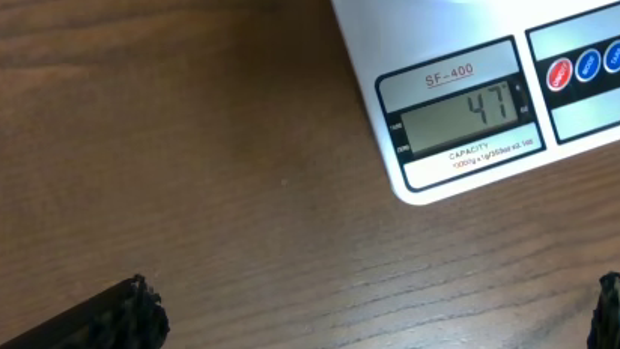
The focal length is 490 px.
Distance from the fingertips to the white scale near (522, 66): 160 millimeters.
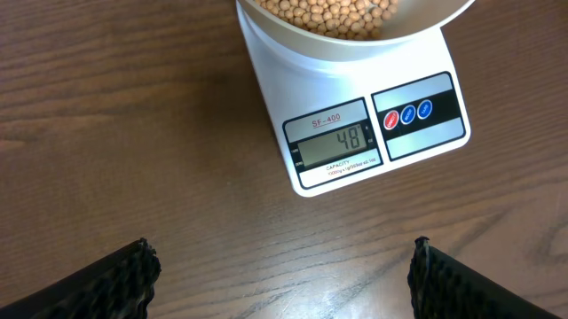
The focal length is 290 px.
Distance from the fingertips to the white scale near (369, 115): 160 millimeters.
